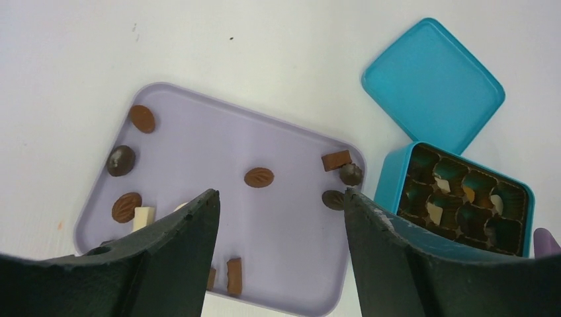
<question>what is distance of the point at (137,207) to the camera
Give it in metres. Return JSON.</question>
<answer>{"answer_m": 0.311}</answer>
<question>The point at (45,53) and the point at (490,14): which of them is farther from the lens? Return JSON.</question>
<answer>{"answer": "point at (490,14)"}</answer>
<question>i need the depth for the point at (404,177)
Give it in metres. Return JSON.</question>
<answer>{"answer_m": 0.334}</answer>
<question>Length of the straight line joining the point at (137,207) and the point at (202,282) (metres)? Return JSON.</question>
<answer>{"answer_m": 0.235}</answer>
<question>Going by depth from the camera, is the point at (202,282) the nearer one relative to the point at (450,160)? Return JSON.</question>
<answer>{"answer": true}</answer>
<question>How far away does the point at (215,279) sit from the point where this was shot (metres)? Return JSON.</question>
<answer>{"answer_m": 0.325}</answer>
